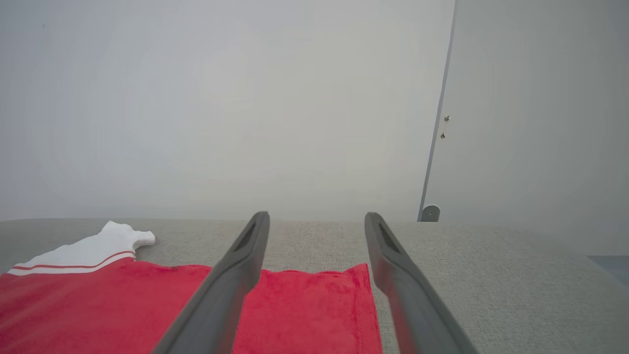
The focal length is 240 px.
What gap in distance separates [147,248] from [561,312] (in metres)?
0.468

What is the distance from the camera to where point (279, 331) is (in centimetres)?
20.0

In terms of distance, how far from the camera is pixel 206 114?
501 mm

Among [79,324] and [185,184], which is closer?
[79,324]

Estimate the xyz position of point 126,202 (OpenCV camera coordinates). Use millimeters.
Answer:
(-485, 21, 610)

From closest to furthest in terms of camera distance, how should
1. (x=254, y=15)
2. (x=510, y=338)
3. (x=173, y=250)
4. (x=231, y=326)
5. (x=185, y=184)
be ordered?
1. (x=231, y=326)
2. (x=510, y=338)
3. (x=173, y=250)
4. (x=254, y=15)
5. (x=185, y=184)

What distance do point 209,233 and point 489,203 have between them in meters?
0.579

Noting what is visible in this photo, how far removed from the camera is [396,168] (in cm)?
51.8

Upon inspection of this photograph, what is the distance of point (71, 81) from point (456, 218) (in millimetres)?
899

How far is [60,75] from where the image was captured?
1.603 feet

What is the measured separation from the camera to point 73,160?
22.58 inches

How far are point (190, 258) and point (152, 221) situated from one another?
0.174 m

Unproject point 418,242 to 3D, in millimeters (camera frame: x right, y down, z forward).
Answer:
(135, 63, 320)

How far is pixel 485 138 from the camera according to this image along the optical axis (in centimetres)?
48.0

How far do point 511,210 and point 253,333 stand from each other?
60.9 centimetres

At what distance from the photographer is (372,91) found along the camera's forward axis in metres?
0.459

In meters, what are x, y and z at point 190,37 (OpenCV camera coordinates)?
(-0.232, -0.292, 0.442)

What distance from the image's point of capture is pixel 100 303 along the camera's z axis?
231mm

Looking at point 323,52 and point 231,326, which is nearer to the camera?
point 231,326

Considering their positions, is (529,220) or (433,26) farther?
(529,220)

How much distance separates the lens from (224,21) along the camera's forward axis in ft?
1.403

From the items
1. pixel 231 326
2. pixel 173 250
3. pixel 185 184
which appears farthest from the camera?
pixel 185 184

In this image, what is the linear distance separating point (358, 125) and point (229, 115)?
10.43 inches
